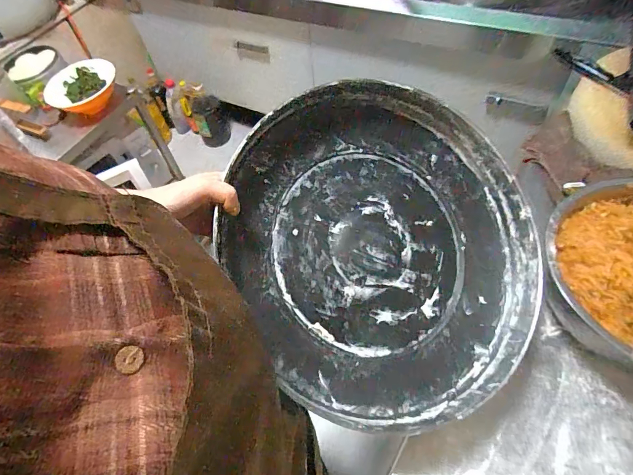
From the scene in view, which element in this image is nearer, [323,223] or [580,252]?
[323,223]

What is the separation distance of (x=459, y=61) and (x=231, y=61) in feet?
3.301

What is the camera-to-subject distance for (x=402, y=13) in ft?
3.695

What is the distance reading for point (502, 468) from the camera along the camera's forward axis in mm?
479

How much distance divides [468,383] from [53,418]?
440 mm

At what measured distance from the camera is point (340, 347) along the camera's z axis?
16.99 inches

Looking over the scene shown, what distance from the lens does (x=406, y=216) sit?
19.66 inches

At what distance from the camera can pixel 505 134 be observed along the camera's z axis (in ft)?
4.270

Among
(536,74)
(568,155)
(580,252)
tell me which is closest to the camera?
(580,252)

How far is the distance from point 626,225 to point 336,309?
0.434m

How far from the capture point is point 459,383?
0.453 m

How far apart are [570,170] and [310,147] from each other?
52.7 cm

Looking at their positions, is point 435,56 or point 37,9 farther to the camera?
point 37,9

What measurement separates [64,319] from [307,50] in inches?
59.72

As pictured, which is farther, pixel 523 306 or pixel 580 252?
pixel 580 252

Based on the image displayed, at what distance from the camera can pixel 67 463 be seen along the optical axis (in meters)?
0.125

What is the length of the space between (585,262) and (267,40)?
1.400 meters

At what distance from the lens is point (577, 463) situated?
1.579 ft

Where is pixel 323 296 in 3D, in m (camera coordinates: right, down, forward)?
(0.008, 0.071, 0.443)

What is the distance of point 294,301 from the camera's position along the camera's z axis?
16.79 inches

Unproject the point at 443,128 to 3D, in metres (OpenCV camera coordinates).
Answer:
(0.172, -0.148, 0.514)

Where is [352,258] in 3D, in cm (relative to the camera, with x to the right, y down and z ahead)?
(4.3, 2.6, 45.9)

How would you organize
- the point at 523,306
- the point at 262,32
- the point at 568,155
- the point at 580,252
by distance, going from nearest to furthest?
the point at 523,306
the point at 580,252
the point at 568,155
the point at 262,32
